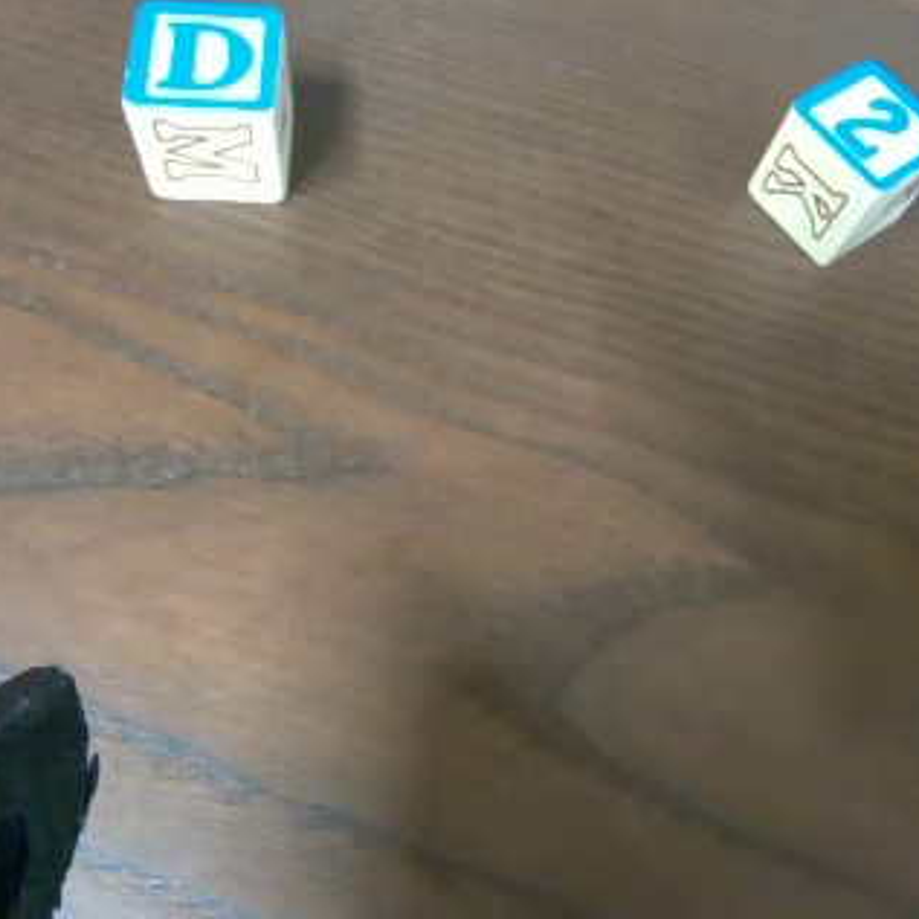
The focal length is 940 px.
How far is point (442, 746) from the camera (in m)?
0.168
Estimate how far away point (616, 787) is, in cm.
16.9
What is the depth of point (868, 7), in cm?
27.2
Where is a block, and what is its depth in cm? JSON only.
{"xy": [859, 152], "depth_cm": 20.4}
